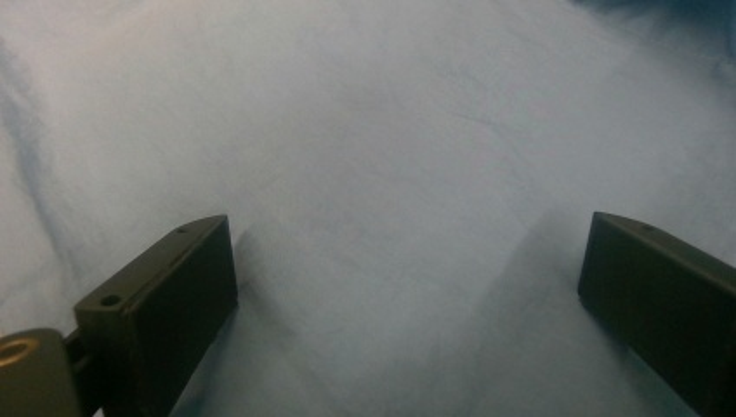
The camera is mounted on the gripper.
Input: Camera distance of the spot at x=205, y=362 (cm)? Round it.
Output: 9cm.
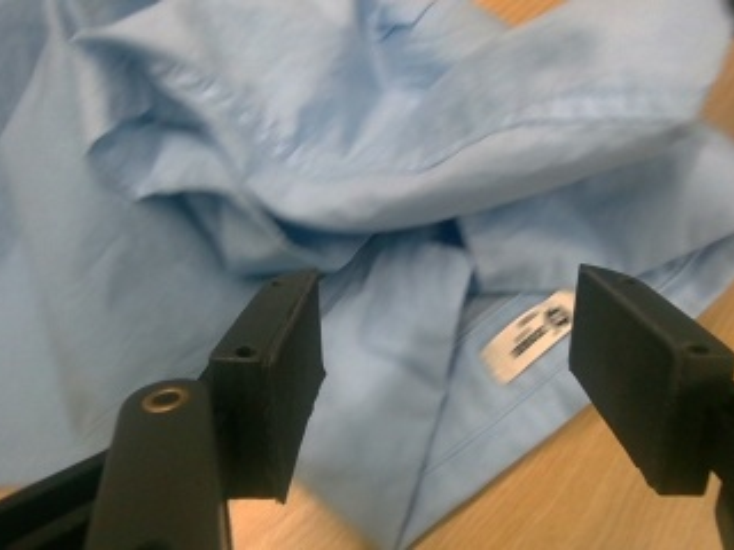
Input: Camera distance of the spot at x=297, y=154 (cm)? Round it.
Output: 15cm.
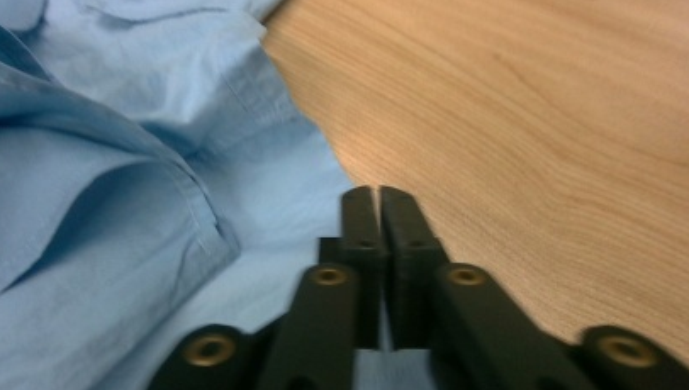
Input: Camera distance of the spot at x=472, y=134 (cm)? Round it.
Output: 15cm.
